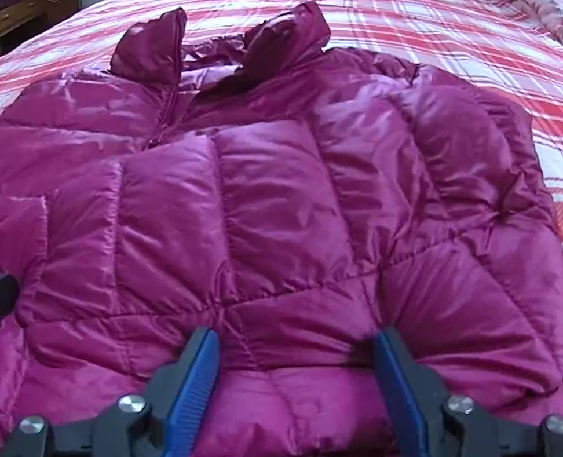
Q1. How far does the point at (489, 114) sit from the point at (156, 328)?
1: 8.8 centimetres
2: 4.2 centimetres
3: 38.4 centimetres
4: 18.4 centimetres
A1. 4

Q2. Which sits in front relative to the camera, the point at (392, 181) or the point at (156, 328)?
1: the point at (392, 181)
2: the point at (156, 328)
A2. 2

Q3. Measured from the camera, is the point at (409, 150) farther than the point at (536, 250)?
1: Yes
2: No
A3. 1

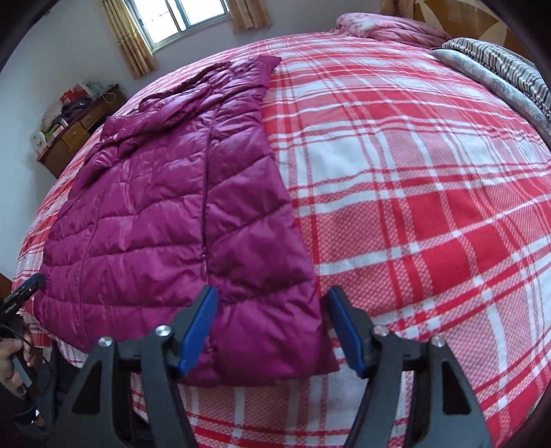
Q4. How far does the point at (427, 346) sit from the point at (175, 343)?
1: 14.6 centimetres
2: 10.4 centimetres
A4. 2

Q5. Which sits in front relative to the camera, the point at (175, 343) or the point at (443, 296)?
1: the point at (175, 343)
2: the point at (443, 296)
A5. 1

Q6. Measured from the camera, is the point at (427, 346) farther than the point at (438, 257)?
1: Yes
2: No
A6. 2

